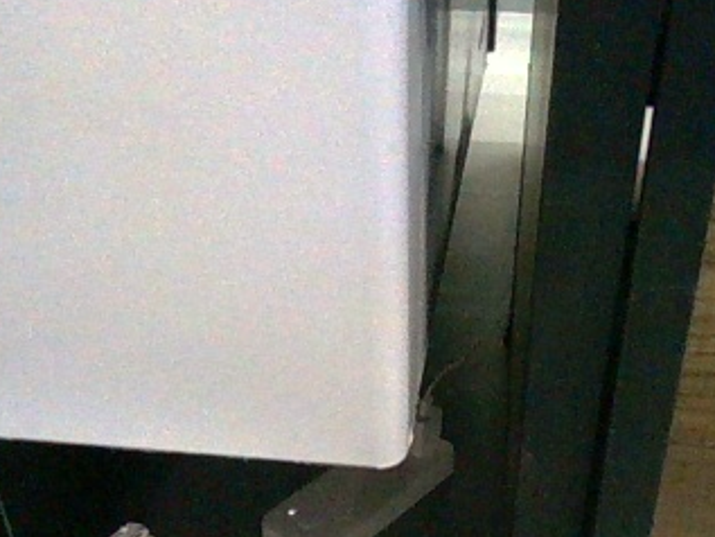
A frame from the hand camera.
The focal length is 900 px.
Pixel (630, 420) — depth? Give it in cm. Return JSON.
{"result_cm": 44.0}
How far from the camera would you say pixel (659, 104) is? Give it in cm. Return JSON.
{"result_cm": 36.8}
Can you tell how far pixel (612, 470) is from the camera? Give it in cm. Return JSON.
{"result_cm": 45.6}
